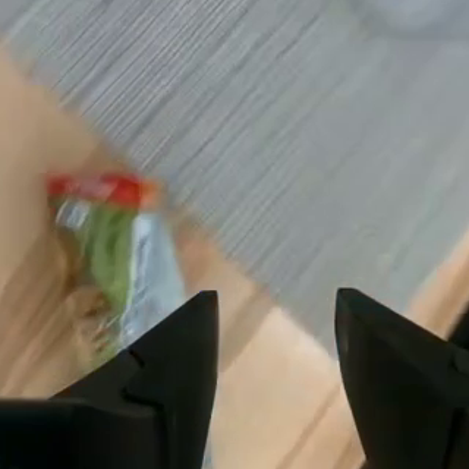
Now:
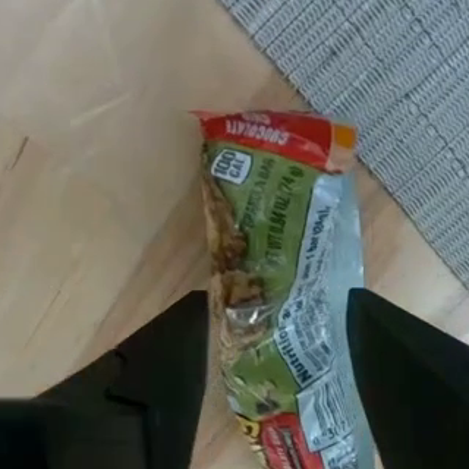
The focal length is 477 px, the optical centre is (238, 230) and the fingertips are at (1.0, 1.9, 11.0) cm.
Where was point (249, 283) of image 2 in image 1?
[96, 298]
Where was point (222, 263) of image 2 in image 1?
[72, 285]
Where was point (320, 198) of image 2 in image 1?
[138, 233]
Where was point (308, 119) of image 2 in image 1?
[122, 177]
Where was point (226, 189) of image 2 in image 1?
[71, 231]
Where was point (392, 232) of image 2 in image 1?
[202, 250]
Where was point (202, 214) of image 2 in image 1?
[52, 254]
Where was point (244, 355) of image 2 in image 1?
[95, 354]
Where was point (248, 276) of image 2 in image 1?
[94, 293]
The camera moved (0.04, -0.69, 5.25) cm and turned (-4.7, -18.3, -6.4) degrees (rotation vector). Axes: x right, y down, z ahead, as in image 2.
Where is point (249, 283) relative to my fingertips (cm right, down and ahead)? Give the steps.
In image 1: (96, 298)
Lens distortion: small
With the camera's turn undone = (96, 298) rotated by (4.7, 18.3, 6.4) degrees = (248, 249)
Shift in y = 249 - 283 = -34 px
Pixels from centre = 249 - 230 = 19 px
Depth = (focal length · move down - pixels from centre · move ahead) / shift = (477 · (-0.69) - 19 · 5.25) / (-34) = (-329.13 - 99.75) / (-34) = -428.88 / (-34) = 12.6 cm
Right of the camera = (x - centre x) · depth / focal length = (249 - 238) · 12.6 / 477 = 0.3 cm
Down from the camera = (y - centre y) · depth / focal length = (283 - 230) · 12.6 / 477 = 1.4 cm
Offset = (right, down, depth) - fingertips = (0.3, 1.4, 12.6) - (1.0, 1.9, 11.0) = (-0.7, -0.5, 1.6) cm
Is that point where the fingertips would close? no
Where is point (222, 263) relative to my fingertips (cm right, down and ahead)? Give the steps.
In image 1: (72, 285)
Lens distortion: small
With the camera's turn undone = (72, 285) rotated by (4.7, 18.3, 6.4) degrees = (228, 234)
Shift in y = 234 - 263 = -29 px
Pixels from centre = 234 - 230 = 4 px
Depth = (focal length · move down - pixels from centre · move ahead) / shift = (477 · (-0.69) - 4 · 5.25) / (-29) = (-329.13 - 21) / (-29) = -350.13 / (-29) = 12.1 cm
Right of the camera = (x - centre x) · depth / focal length = (222 - 238) · 12.1 / 477 = -0.4 cm
Down from the camera = (y - centre y) · depth / focal length = (263 - 230) · 12.1 / 477 = 0.8 cm
Offset = (right, down, depth) - fingertips = (-0.4, 0.8, 12.1) - (1.0, 1.9, 11.0) = (-1.4, -1.1, 1.1) cm
Is that point where the fingertips would close? maybe
